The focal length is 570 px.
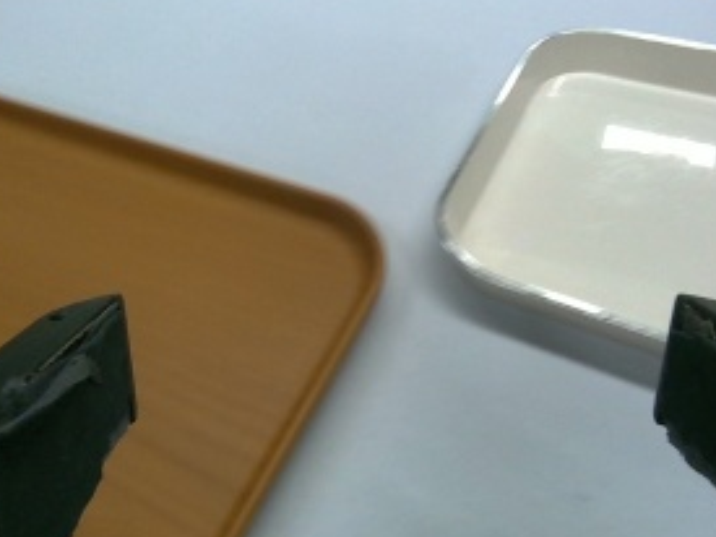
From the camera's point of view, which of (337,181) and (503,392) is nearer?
(503,392)

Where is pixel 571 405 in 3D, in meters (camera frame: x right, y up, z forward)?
(0.062, -0.040, 0.165)

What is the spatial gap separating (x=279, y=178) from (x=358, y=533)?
0.467 feet

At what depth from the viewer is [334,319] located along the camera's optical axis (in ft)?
0.607

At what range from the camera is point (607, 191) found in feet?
0.710

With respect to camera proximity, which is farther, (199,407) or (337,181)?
(337,181)

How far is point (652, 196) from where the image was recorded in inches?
8.39

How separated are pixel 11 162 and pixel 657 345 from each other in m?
0.266

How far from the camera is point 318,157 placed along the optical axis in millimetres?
242

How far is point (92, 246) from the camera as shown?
0.704 ft

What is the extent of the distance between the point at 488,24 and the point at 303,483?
0.246 meters

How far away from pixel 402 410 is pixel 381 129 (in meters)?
0.132

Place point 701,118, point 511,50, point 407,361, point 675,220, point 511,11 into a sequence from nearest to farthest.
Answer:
point 407,361, point 675,220, point 701,118, point 511,50, point 511,11

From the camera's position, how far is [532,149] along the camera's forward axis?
233mm

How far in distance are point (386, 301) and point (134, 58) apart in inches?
8.31

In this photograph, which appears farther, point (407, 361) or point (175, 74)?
point (175, 74)

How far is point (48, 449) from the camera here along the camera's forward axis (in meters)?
0.068

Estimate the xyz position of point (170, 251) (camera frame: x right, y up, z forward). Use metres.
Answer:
(-0.070, 0.006, 0.210)

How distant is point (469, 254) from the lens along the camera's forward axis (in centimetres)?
20.2

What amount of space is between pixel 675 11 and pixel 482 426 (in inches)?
9.91

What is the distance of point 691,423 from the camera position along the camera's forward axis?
0.281 ft

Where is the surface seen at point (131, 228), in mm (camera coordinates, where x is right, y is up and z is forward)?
(-88, 16, 219)

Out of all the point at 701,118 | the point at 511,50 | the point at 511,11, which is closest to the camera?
the point at 701,118
